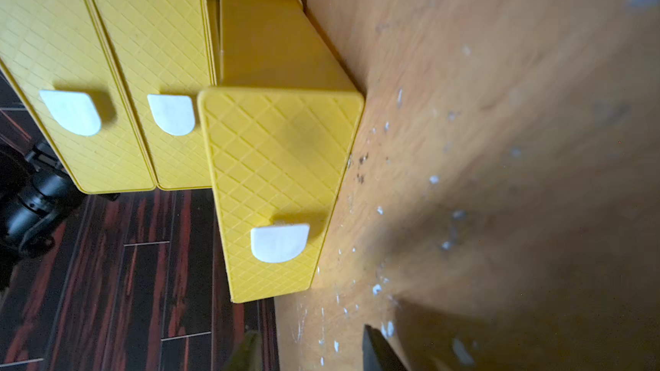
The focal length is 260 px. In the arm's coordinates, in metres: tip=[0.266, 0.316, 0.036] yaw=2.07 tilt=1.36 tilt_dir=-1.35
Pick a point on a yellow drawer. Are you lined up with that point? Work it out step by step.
Yellow drawer: at (25, 9)
Spot straight below the gripper: (386, 331)
Error right in the image ≈ -0.142 m
Error up in the image ≈ 0.149 m
Image right, in the arm's axes = (cos(yaw), sin(yaw)) = (cos(2.07), sin(2.07)) = (-0.479, 0.878)
Image up, in the arm's axes = (-sin(yaw), cos(yaw)) = (-0.878, -0.479)
Move = error right · image right + error up · image up = -0.142 · (-0.479, 0.878) + 0.149 · (-0.878, -0.479) = (-0.063, -0.196) m
New position = tip + move = (0.266, 0.316) + (-0.063, -0.196) = (0.203, 0.120) m
Distance to move = √((-0.063)² + (-0.196)²) = 0.206 m
Lined up (within 0.02 m)? 0.206 ≥ 0.02, so no
